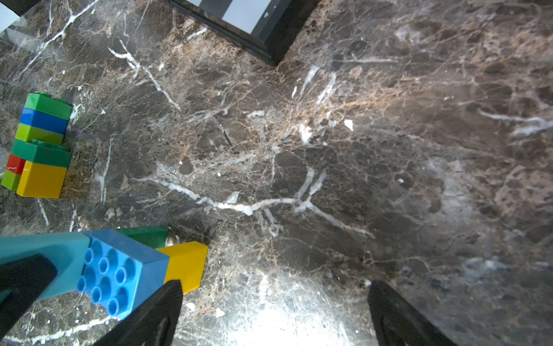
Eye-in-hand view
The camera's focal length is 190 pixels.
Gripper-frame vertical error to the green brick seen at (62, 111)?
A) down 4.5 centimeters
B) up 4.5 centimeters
B)
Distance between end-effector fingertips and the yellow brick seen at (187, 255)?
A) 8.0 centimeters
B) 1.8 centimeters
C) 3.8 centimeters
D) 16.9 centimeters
A)
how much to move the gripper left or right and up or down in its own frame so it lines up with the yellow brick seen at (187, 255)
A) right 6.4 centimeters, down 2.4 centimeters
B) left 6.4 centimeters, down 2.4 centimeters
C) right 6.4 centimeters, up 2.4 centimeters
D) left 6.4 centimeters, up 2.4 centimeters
B)
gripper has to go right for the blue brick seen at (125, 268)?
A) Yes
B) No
B)
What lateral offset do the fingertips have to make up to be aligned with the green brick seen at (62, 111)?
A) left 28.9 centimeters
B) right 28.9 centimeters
A)
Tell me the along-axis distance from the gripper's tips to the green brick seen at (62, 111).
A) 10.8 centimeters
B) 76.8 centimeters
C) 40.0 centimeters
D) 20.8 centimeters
D)
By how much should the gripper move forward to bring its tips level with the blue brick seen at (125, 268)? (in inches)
0.6 inches
